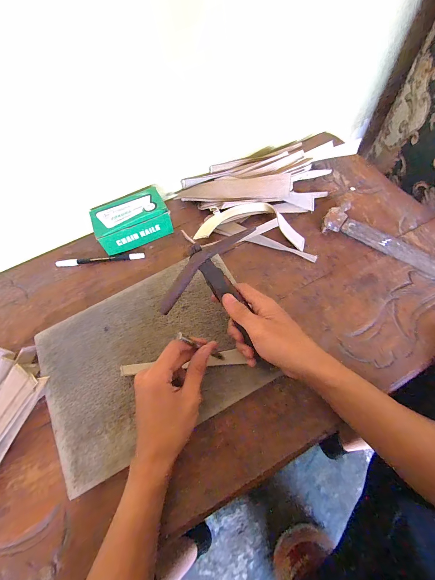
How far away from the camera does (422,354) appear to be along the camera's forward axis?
332 millimetres

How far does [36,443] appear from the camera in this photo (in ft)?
1.02

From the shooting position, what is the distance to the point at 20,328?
0.39 metres

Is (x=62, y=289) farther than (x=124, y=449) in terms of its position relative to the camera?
Yes

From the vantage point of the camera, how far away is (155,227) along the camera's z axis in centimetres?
42.0

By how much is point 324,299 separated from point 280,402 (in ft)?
0.53

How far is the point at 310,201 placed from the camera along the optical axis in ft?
1.39

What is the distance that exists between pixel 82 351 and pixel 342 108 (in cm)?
72.0

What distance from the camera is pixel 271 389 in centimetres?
32.4

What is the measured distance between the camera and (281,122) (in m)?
0.65

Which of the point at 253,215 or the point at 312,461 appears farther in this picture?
the point at 312,461

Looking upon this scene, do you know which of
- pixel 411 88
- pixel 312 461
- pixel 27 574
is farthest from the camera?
pixel 312 461

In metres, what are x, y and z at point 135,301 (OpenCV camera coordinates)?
(-0.124, 0.018, 0.376)

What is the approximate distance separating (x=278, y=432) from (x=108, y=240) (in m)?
0.37

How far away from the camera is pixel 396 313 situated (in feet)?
1.18

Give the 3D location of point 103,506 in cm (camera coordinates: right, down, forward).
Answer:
(-13.2, 25.0, 28.9)

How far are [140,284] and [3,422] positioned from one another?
238mm

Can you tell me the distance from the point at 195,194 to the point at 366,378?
0.40m

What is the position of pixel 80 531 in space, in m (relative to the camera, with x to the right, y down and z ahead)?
(-0.151, 0.266, 0.277)

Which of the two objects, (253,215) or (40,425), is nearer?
(40,425)

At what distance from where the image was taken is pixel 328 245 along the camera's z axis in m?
0.42

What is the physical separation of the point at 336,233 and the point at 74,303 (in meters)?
0.45

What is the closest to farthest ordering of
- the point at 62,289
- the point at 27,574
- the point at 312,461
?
the point at 27,574 < the point at 62,289 < the point at 312,461
